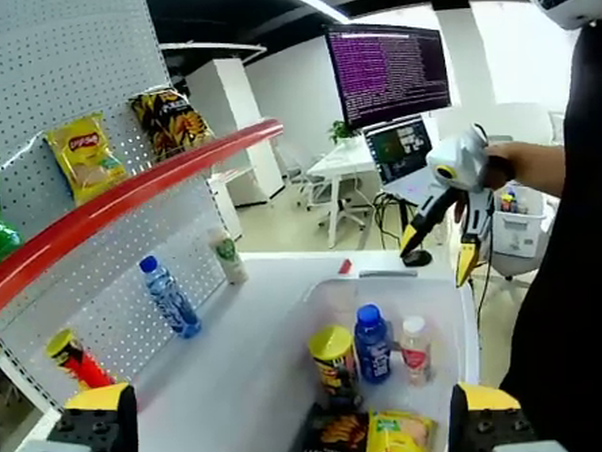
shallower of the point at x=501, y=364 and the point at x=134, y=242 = The point at x=134, y=242
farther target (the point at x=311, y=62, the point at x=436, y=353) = The point at x=311, y=62
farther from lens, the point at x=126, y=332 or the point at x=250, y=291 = The point at x=250, y=291
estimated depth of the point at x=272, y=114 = 5.02 m
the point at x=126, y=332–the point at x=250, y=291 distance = 0.33 m
